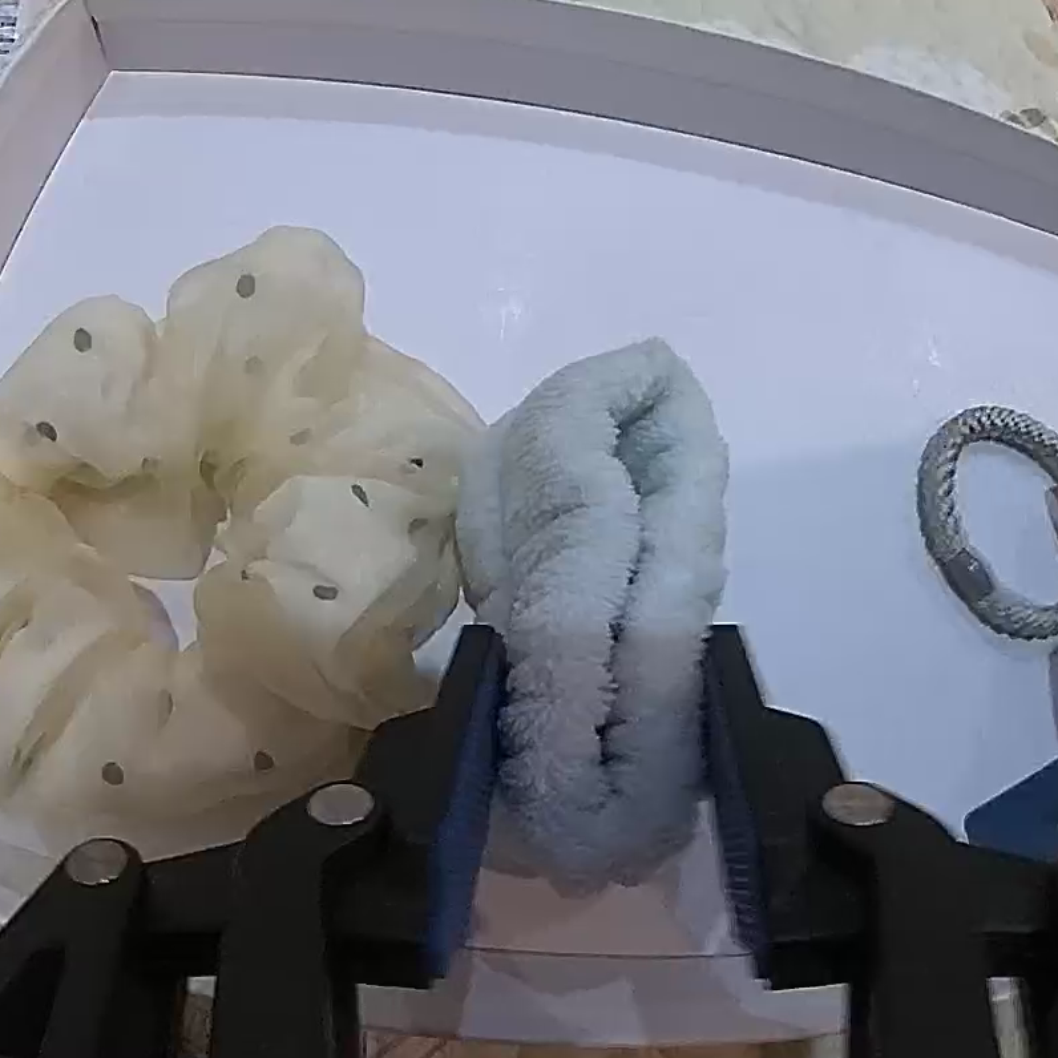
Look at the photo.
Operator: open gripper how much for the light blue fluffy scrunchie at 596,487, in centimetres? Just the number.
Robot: 3.5
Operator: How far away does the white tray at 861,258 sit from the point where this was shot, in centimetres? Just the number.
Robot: 20.7
